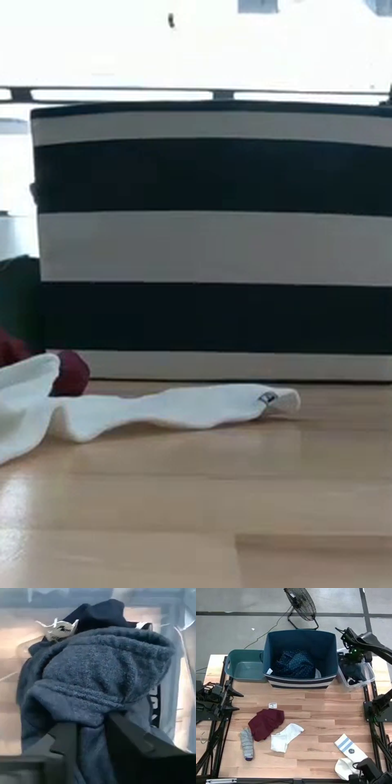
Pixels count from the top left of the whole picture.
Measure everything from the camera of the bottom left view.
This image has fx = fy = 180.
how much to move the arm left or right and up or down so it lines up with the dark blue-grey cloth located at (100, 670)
0.3 cm to the right / 3.1 cm up
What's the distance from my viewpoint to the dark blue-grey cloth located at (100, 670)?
about 9.3 cm
